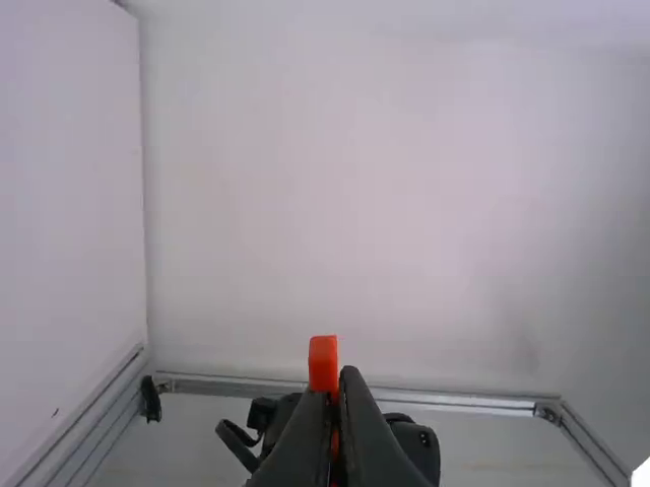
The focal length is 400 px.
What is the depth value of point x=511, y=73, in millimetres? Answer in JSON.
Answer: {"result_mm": 796}
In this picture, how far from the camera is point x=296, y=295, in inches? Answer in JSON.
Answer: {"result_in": 35.9}
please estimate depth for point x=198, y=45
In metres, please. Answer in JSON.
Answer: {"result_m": 0.783}
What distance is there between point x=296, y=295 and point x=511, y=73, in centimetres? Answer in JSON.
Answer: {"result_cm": 65.3}
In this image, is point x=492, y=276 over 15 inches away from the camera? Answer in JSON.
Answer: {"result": true}
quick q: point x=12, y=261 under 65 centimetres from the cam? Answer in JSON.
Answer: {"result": true}
